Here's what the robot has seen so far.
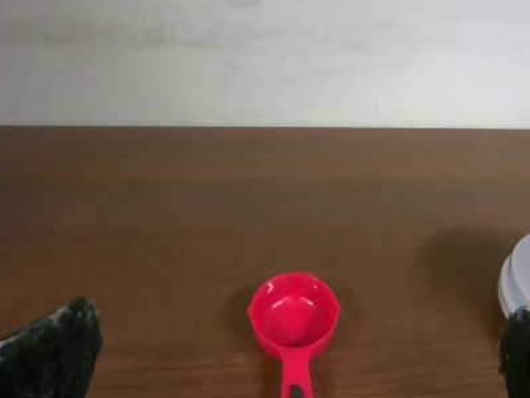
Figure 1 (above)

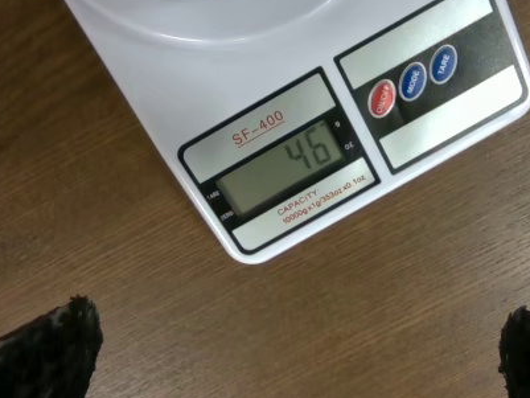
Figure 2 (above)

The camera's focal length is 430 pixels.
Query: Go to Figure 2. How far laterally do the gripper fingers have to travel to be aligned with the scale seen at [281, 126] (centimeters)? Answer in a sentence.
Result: The off-center distance of the scale seen at [281, 126] from the gripper centerline is 1.0 cm to the left.
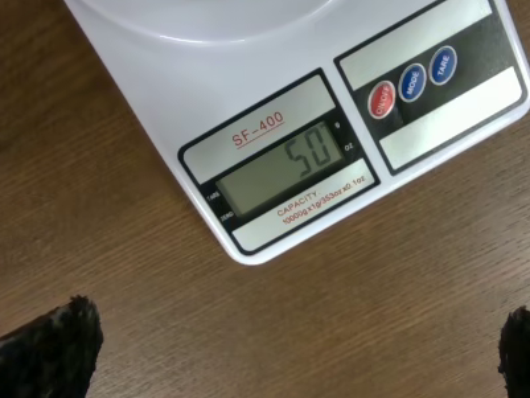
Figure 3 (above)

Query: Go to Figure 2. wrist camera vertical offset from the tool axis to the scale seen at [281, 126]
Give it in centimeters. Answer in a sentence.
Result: Viewed through the wrist-mounted camera, the scale seen at [281, 126] is displaced vertically from the gripper's boresight by 1.4 cm up.
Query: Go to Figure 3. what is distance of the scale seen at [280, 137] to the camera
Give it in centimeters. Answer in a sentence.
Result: Along the camera's viewing axis, the scale seen at [280, 137] is 17.7 cm out.
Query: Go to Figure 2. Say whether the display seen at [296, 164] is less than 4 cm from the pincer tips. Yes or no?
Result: no
